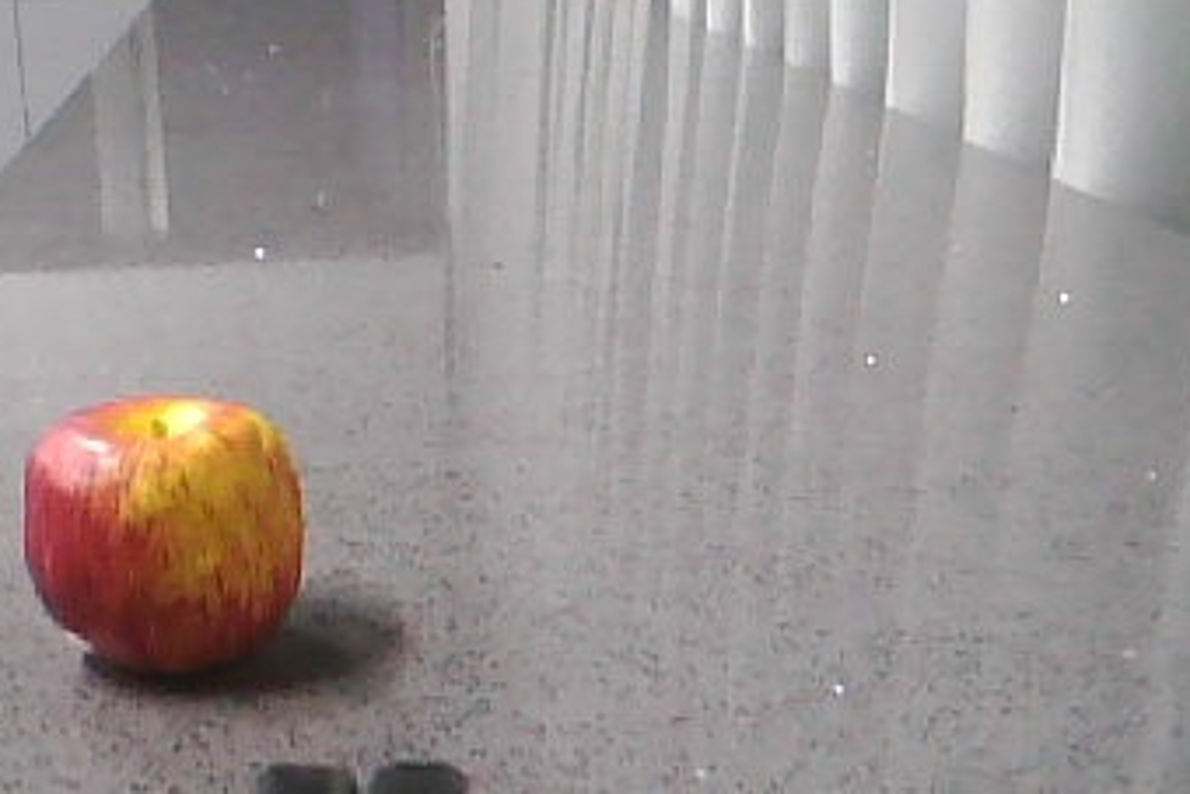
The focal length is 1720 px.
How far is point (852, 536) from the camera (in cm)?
51.4
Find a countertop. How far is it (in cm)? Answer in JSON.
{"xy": [824, 729], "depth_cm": 40.6}
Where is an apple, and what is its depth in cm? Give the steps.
Location: (166, 533)
Endpoints: (26, 535), (306, 535)
Apparent span = 306 - 26 = 280 px
True span ~ 7.0 cm
Depth = focal length * true span / apparent span = 1720 * 7.0 / 280 = 43.0 cm
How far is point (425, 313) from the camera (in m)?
0.787
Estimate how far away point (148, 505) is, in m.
0.418
